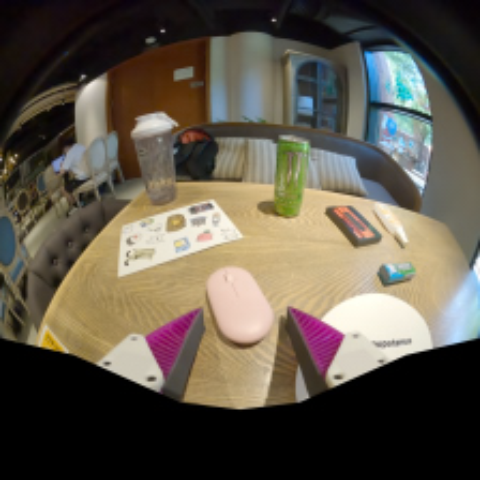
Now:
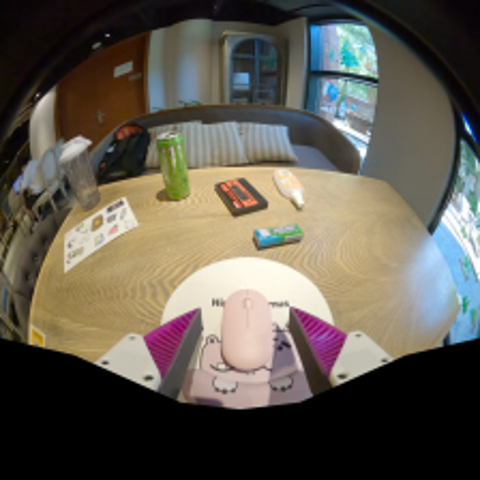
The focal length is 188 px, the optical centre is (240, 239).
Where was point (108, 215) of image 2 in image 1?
[192, 216]
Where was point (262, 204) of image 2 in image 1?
[377, 237]
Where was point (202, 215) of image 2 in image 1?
[322, 239]
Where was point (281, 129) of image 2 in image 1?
[351, 160]
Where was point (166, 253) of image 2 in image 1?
[291, 280]
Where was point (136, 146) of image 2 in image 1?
[202, 153]
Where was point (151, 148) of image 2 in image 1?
[219, 158]
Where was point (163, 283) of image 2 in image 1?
hidden
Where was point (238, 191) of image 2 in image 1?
[353, 220]
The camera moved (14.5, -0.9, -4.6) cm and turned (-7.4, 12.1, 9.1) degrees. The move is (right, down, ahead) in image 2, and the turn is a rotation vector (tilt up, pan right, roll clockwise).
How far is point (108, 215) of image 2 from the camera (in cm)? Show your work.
Match in image 1: (192, 216)
Lens distortion: too large to triangulate
Depth ~ 37.1 cm
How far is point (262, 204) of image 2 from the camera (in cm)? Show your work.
Match in image 1: (377, 237)
Lens distortion: too large to triangulate
Depth ~ 37.5 cm
